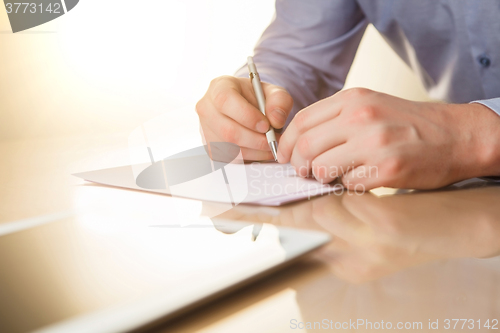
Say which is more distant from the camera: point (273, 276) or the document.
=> the document
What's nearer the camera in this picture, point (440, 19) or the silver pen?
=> the silver pen
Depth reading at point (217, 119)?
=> 73.3 cm
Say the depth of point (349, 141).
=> 58.0 cm
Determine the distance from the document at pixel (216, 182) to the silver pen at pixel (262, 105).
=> 13.8 cm
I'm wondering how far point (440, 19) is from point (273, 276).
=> 60.7 cm
